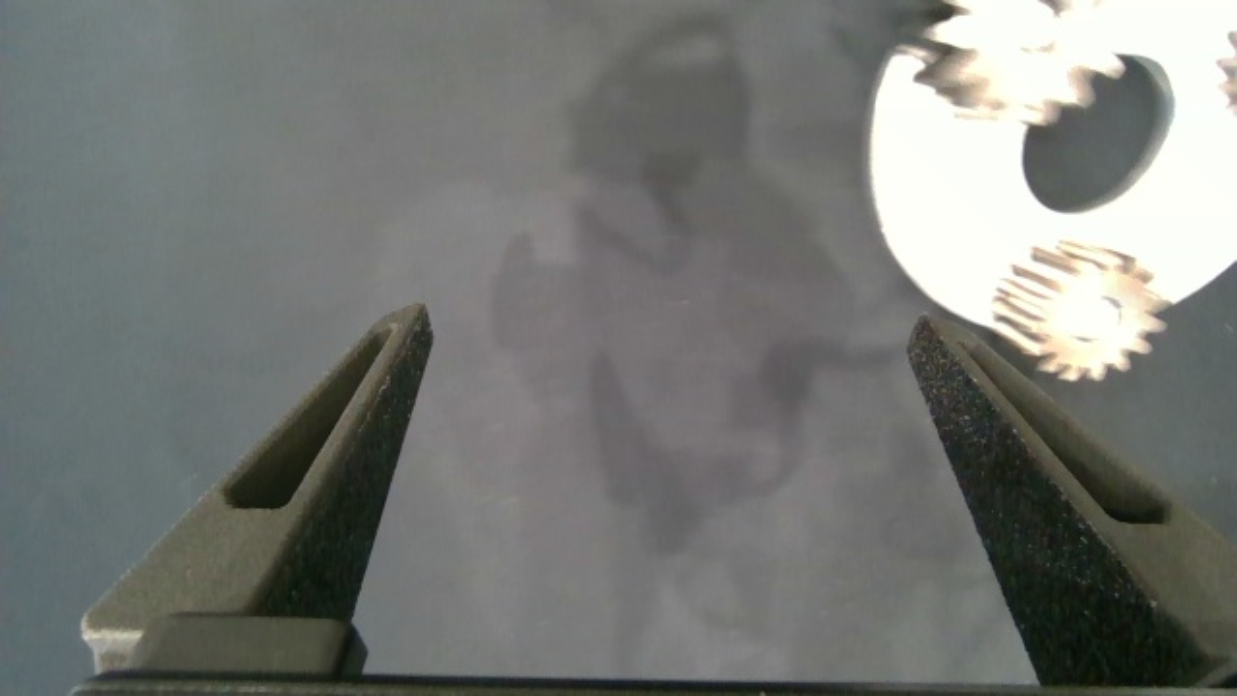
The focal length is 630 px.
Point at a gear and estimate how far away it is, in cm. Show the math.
Location: (1075, 302)
Opposite edges: (1028, 265), (1132, 351)
Span in pixels = √((1132 − 1028)² + (351 − 265)²) = 135 px
Real span ≈ 4.4 cm
Depth = focal length × real span ÷ span in pixels = 630 × 4.4 ÷ 135 = 20.5 cm
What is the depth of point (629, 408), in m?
0.25
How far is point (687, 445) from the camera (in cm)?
25.9
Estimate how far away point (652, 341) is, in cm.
24.3
